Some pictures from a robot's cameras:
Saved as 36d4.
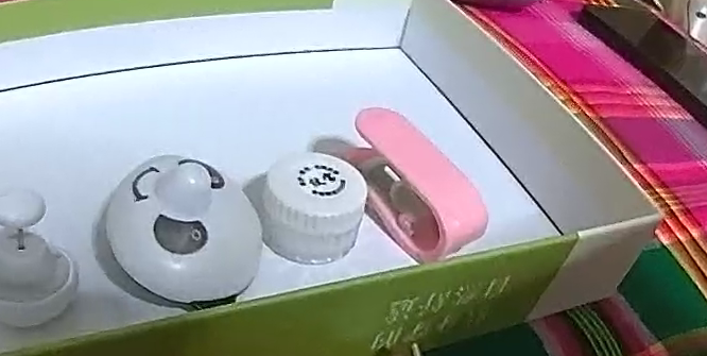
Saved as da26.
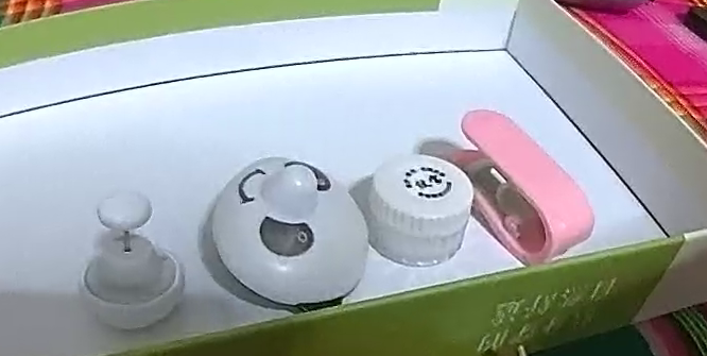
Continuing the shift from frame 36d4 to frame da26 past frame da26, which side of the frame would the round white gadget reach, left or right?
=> right
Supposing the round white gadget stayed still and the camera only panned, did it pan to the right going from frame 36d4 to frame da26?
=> no
